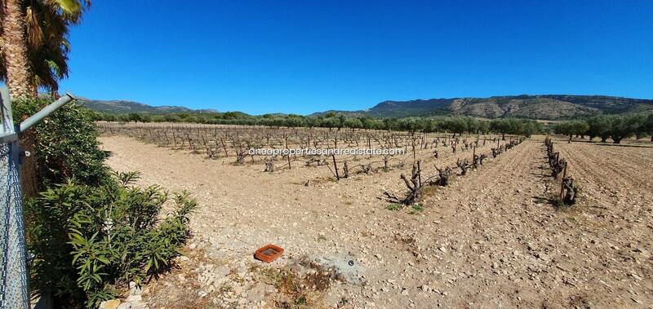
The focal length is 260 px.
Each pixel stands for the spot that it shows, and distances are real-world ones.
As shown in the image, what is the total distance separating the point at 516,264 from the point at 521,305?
1254mm

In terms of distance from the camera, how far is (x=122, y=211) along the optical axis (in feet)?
12.1

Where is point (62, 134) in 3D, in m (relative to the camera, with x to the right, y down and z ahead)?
(-6.65, -0.51, 6.44)

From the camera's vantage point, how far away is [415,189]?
833 cm

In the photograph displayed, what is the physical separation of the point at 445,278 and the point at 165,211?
22.6 feet

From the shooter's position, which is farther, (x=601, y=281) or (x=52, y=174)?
(x=52, y=174)

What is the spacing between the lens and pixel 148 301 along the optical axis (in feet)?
12.0

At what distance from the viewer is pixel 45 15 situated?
307 inches

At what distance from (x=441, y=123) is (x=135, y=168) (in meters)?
66.8

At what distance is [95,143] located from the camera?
7270 mm

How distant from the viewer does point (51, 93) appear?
24.8 ft

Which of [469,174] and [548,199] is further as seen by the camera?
[469,174]

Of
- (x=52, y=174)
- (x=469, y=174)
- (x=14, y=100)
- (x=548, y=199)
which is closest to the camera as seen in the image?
(x=14, y=100)

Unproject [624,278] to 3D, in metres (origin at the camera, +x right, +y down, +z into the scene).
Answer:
(5.18, 2.16, 4.44)

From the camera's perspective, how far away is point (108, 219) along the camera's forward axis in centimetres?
351

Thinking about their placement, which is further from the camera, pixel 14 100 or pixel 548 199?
pixel 548 199

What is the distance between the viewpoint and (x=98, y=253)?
3203mm

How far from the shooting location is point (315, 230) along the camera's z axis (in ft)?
20.9

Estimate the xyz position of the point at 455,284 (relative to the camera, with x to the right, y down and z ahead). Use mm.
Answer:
(2192, 2199, 4328)

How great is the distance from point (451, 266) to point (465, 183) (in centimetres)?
711

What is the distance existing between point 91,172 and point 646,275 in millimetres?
12374

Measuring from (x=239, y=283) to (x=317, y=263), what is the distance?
4.66ft

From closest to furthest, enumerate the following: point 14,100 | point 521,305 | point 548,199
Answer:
point 521,305 → point 14,100 → point 548,199
